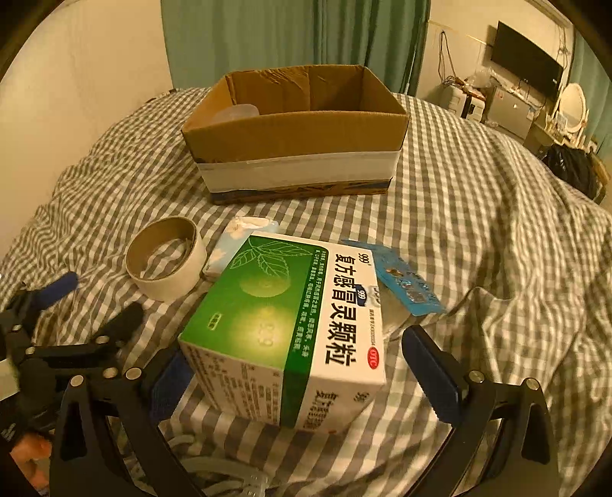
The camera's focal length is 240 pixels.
Looking through the camera, the green box at pixel (283,333) is about 85mm away.
The depth gap between the bed at pixel (478,229) and the farther surface at (258,104) is 92mm.
Depth-wise, of the surface at (191,442) and the surface at (401,262), the nearer is the surface at (191,442).
The estimated distance from the bed at pixel (478,229) to the green box at pixel (283,333) is 263mm.
The surface at (380,213) sits 253mm from the camera.
Seen from the camera, the surface at (434,188) lies at a depth of 267mm.
Compared with the surface at (407,283), the surface at (327,160) is farther from the lens by 58mm.
